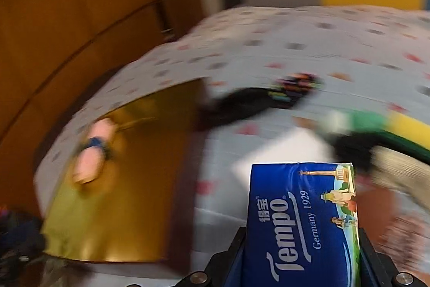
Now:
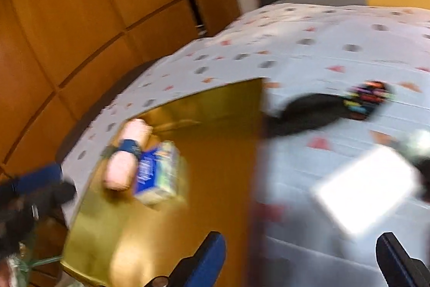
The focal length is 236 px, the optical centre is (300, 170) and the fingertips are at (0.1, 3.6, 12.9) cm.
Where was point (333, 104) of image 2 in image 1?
[260, 96]
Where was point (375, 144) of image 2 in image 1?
[294, 127]
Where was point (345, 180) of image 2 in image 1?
[259, 156]
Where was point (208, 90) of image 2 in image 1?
[159, 90]
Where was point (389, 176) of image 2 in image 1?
[297, 151]
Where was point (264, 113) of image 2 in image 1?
[200, 108]
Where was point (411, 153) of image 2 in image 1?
[325, 131]
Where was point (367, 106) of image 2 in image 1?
[292, 95]
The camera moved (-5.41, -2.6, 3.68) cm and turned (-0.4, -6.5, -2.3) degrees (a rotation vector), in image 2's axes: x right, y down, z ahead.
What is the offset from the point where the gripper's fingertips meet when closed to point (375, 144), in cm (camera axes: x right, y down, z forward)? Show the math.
Match in image 1: (294, 127)
Lens distortion: too large to triangulate
Depth by eye ≈ 26.0 cm
Right of the camera ≈ 8.6 cm
Down from the camera ≈ -3.0 cm
From the fingertips = (right, down, depth) − fingertips = (8.6, -3.0, 26.0) − (0.1, 3.6, 12.9) = (8.5, -6.6, 13.1) cm
Would closing now pinch that exact spot? no
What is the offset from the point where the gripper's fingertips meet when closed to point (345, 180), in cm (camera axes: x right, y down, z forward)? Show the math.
Match in image 1: (259, 156)
Lens distortion: small
Without the rotation = (259, 156) rotated by (0.4, 6.5, 2.3) degrees = (287, 153)
Disparity in x = 287 − 345 = -58 px
Pixels from centre = 287 − 300 = -13 px
Depth = (focal length × move right − pixels from centre × move ahead) / disparity = (236 × (-5.41) − (-13) × 3.68) / (-58) = (-1276.76 − (-47.84)) / (-58) = -1228.92 / (-58) = 21.2 cm
Right of the camera = (x − centre x) × depth / focal length = (345 − 300) × 21.2 / 236 = 4.0 cm
Down from the camera = (y − centre y) × depth / focal length = (180 − 170) × 21.2 / 236 = 0.9 cm
From the fingertips = (right, down, depth) − fingertips = (4.0, 0.9, 21.2) − (0.1, 3.6, 12.9) = (3.9, -2.7, 8.3) cm
Would closing now pinch that exact spot? no
